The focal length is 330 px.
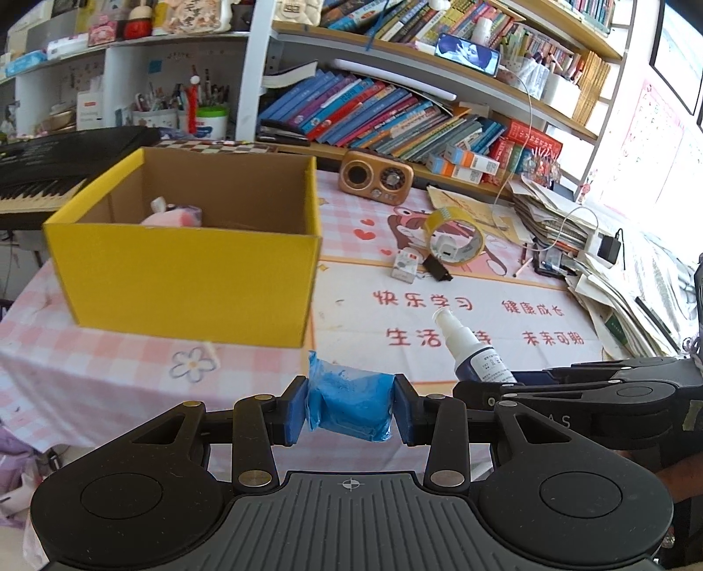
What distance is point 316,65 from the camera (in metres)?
0.605

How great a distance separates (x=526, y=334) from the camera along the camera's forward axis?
39.3cm

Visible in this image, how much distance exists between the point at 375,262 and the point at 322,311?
0.129 metres

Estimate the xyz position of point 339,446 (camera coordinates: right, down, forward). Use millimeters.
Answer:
(-13, 137, 294)

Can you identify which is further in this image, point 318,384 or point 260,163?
point 260,163

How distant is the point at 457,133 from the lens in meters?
0.739

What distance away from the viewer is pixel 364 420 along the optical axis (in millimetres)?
119

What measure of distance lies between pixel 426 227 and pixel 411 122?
1.373 ft

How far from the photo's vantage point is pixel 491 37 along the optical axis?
0.551 m

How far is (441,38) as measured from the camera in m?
0.546

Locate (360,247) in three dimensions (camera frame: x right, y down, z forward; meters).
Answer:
(0.011, -0.080, 0.460)

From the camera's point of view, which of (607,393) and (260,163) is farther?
(260,163)

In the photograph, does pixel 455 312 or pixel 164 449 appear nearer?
pixel 164 449

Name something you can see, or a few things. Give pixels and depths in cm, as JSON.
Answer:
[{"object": "black binder clip", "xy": [437, 267], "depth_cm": 43.9}, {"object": "yellow box", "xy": [189, 267], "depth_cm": 22.0}, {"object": "blue packet", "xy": [349, 406], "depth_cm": 12.0}, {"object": "small white carton", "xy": [404, 265], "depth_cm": 42.0}, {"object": "brown retro radio", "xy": [376, 179], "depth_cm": 57.8}, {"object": "pink plush toy", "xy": [172, 217], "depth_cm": 27.7}]

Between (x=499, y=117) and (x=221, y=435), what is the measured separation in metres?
1.007

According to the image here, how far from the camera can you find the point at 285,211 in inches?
16.31

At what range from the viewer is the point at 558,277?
55.9cm

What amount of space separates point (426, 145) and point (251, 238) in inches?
27.56
